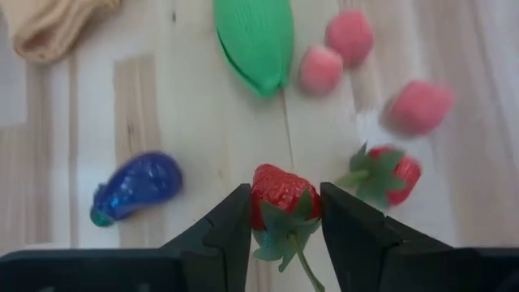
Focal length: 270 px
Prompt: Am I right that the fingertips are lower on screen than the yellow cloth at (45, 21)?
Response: yes

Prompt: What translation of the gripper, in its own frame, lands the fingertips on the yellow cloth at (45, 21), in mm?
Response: 175 mm left, then 76 mm up, then 125 mm forward

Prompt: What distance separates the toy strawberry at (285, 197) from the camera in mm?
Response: about 98 mm

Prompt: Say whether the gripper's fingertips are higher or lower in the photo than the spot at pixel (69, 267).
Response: higher

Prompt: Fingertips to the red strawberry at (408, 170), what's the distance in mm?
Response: about 68 mm

